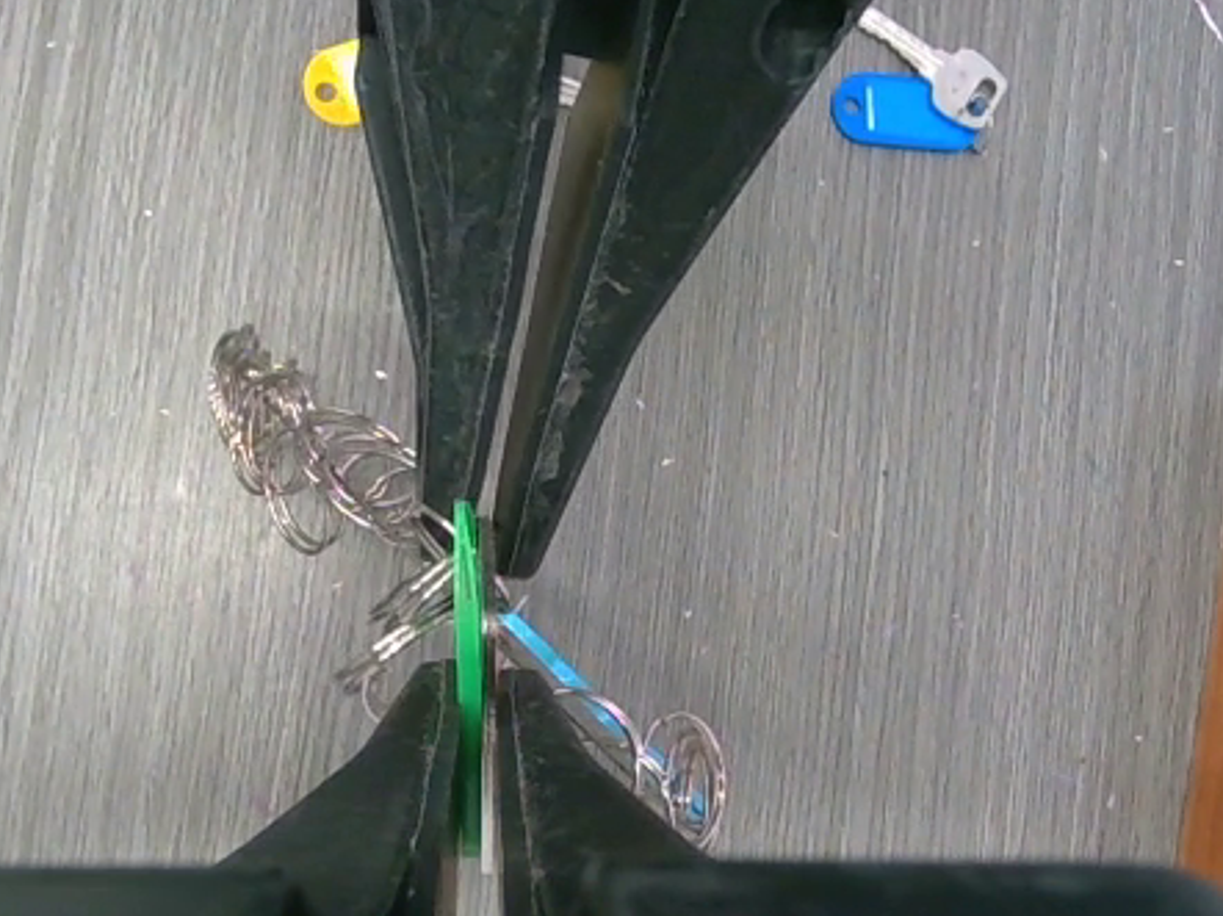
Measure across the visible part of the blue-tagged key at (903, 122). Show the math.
Physical size ≈ 2.2 cm
Endpoints: (902, 149), (907, 77)
Apparent size = sqrt((907 - 902)^2 + (149 - 77)^2) = 72 px
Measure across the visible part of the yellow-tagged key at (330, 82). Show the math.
Physical size ≈ 2.1 cm
Endpoints: (330, 49), (332, 123)
Apparent size = sqrt((332 - 330)^2 + (123 - 49)^2) = 74 px
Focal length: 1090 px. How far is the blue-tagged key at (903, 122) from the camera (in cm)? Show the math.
Distance from the camera = focal length * physical size / apparent size = 1090 * 2.2 / 72 = 33.3 cm
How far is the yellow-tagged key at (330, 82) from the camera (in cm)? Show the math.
Distance from the camera = focal length * physical size / apparent size = 1090 * 2.1 / 74 = 30.9 cm
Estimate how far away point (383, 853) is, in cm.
8.3
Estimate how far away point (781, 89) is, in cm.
10.9
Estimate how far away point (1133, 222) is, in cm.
34.3
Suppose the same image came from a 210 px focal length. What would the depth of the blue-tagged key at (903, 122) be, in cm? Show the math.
Distance from the camera = focal length * physical size / apparent size = 210 * 2.2 / 72 = 6.4 cm
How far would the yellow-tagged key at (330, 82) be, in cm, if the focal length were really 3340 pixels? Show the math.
Distance from the camera = focal length * physical size / apparent size = 3340 * 2.1 / 74 = 94.8 cm
